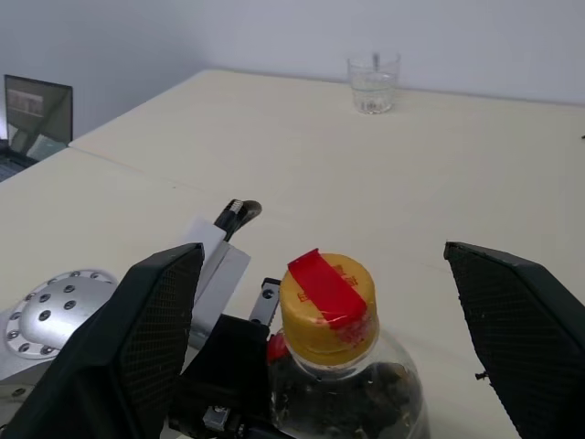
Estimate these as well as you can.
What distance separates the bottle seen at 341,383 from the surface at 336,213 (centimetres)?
~30.7 cm
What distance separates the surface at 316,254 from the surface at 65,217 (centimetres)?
~48.0 cm
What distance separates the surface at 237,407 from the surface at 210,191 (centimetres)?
~36.4 cm
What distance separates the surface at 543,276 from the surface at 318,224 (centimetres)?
~33.6 cm
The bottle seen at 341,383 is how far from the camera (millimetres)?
Somewhere near 119 mm.
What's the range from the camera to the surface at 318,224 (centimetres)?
Approximately 40.8 cm.
